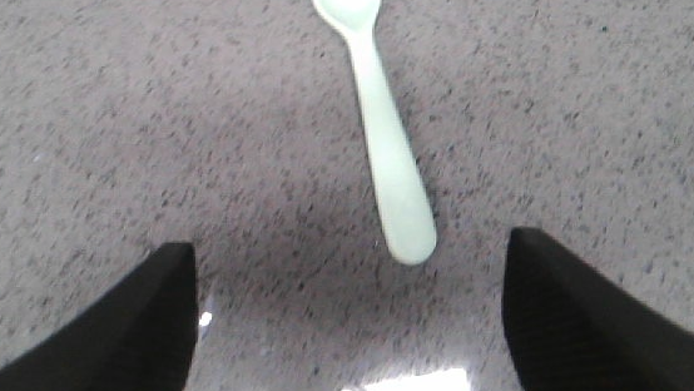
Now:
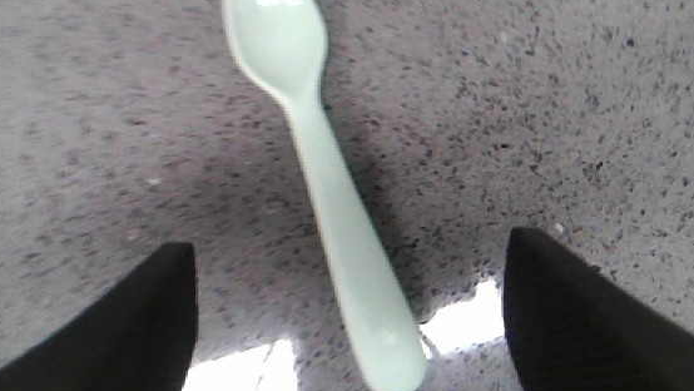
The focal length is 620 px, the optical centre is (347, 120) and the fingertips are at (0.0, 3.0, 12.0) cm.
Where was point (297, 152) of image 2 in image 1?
[353, 71]
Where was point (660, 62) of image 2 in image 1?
[626, 45]
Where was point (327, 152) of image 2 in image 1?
[375, 73]
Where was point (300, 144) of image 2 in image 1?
[355, 65]
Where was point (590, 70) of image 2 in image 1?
[574, 45]
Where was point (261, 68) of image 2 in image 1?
[331, 8]
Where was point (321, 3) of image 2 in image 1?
out of view
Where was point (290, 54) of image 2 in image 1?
[354, 1]
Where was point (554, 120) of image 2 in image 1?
[544, 78]
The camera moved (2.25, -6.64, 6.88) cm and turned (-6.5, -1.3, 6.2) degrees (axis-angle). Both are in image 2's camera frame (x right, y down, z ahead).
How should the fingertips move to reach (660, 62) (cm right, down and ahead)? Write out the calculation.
Match in image 1: (626, 45)
Lens distortion: small
With the camera's turn undone = (626, 45) rotated by (6.5, 1.3, -6.2) degrees = (636, -61)
Disparity in y = -61 − 62 = -123 px
Pixels from centre = -61 − 120 = -181 px
Depth = (focal length × move down − pixels from centre × move ahead) ÷ disparity = (620 × (-6.64) − (-181) × 6.88) ÷ (-123) = (-4116.8 − (-1245.28)) ÷ (-123) = -2871.52 ÷ (-123) = 23.3 cm
Right of the camera = (x − centre x) × depth ÷ focal length = (660 − 347) × 23.3 ÷ 620 = 11.8 cm
Down from the camera = (y − centre y) × depth ÷ focal length = (62 − 120) × 23.3 ÷ 620 = -2.2 cm
From the fingertips = (right, down, depth) − fingertips = (11.8, -2.2, 23.3) − (0.0, 3.0, 12.0) = (11.8, -5.2, 11.3) cm
Between the fingers? no
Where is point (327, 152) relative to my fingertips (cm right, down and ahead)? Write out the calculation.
Match in image 1: (375, 73)
Lens distortion: small
With the camera's turn undone = (375, 73) rotated by (6.5, 1.3, -6.2) degrees = (380, -2)
Disparity in y = -2 − 152 = -154 px
Pixels from centre = -2 − 120 = -122 px
Depth = (focal length × move down − pixels from centre × move ahead) ÷ disparity = (620 × (-6.64) − (-122) × 6.88) ÷ (-154) = (-4116.8 − (-839.36)) ÷ (-154) = -3277.44 ÷ (-154) = 21.3 cm
Right of the camera = (x − centre x) × depth ÷ focal length = (327 − 347) × 21.3 ÷ 620 = -0.7 cm
Down from the camera = (y − centre y) × depth ÷ focal length = (152 − 120) × 21.3 ÷ 620 = 1.1 cm
From the fingertips = (right, down, depth) − fingertips = (-0.7, 1.1, 21.3) − (0.0, 3.0, 12.0) = (-0.7, -1.9, 9.3) cm
Between the fingers? no
